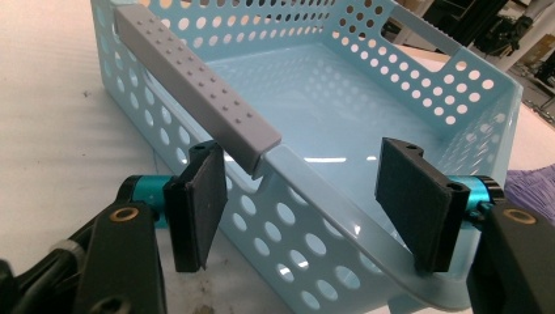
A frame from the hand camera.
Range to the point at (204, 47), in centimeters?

around 22.5 centimeters

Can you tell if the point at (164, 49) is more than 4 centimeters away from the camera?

yes

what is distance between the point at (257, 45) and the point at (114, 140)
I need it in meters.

around 0.166 meters

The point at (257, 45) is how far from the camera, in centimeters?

around 27.0 centimeters

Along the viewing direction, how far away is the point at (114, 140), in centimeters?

around 15.5 centimeters

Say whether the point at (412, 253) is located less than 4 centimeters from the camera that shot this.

no

